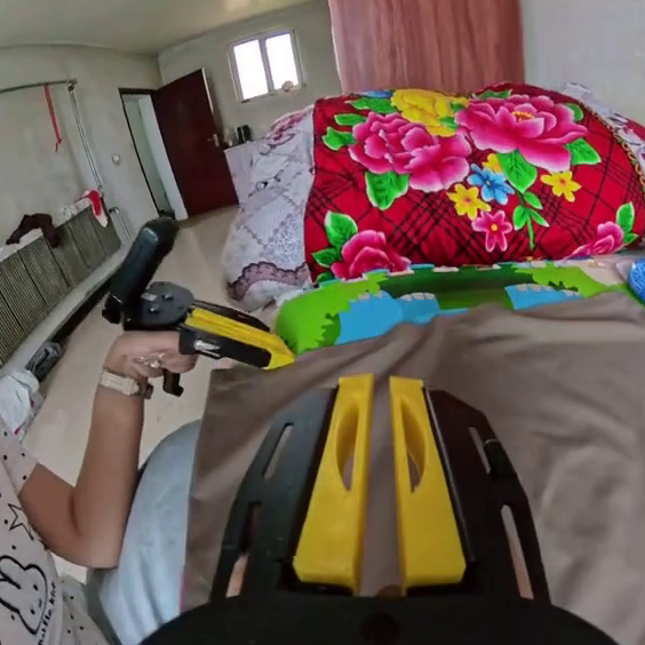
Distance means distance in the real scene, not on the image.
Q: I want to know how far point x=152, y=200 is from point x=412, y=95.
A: approximately 5.240 m
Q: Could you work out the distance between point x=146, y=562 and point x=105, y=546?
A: approximately 0.072 m
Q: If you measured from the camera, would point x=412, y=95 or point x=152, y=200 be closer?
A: point x=412, y=95
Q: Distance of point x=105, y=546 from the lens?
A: approximately 0.332 m
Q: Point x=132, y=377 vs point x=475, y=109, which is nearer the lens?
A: point x=132, y=377
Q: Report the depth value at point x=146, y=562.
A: approximately 0.326 m
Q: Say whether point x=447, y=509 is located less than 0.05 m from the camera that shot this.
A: no
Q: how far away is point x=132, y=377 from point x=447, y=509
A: approximately 0.428 m
